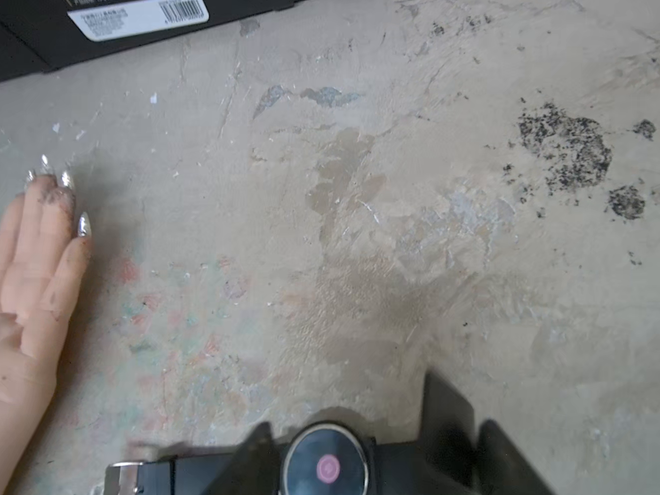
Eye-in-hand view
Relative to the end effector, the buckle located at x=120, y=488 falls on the left.
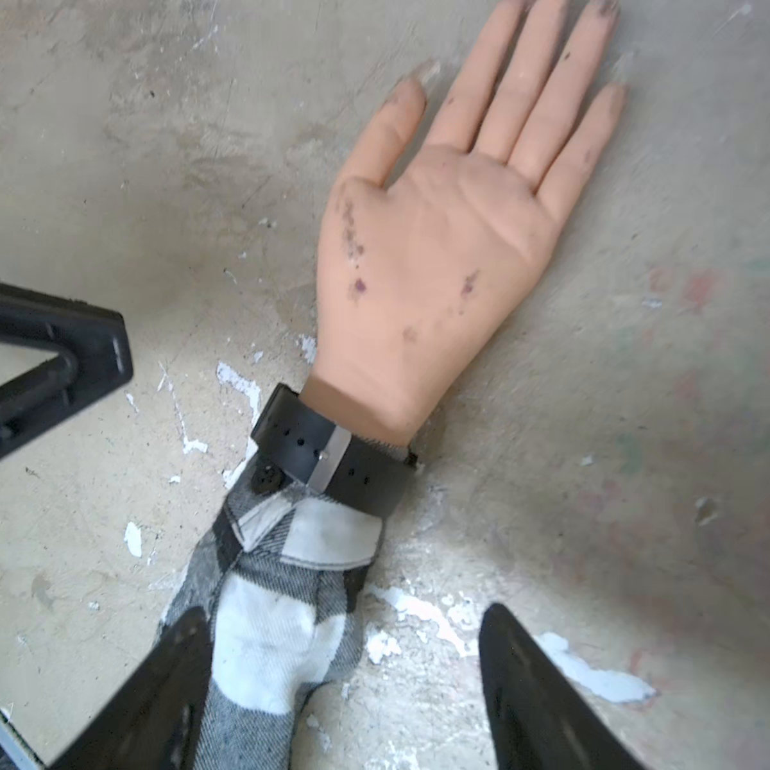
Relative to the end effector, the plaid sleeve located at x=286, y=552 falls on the left.
